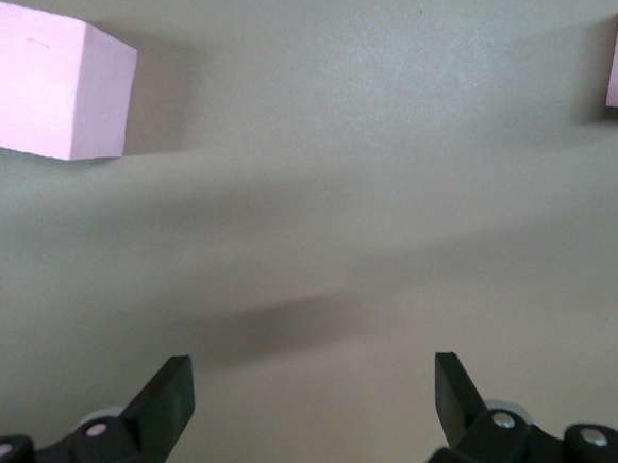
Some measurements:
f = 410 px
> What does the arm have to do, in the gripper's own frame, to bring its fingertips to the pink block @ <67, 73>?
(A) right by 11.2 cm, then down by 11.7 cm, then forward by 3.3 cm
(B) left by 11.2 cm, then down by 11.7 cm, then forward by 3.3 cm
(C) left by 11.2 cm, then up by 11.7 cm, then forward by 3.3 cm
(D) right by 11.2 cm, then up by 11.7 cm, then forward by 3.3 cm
(C) left by 11.2 cm, then up by 11.7 cm, then forward by 3.3 cm
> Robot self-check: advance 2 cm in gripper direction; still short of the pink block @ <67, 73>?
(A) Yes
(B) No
(A) Yes
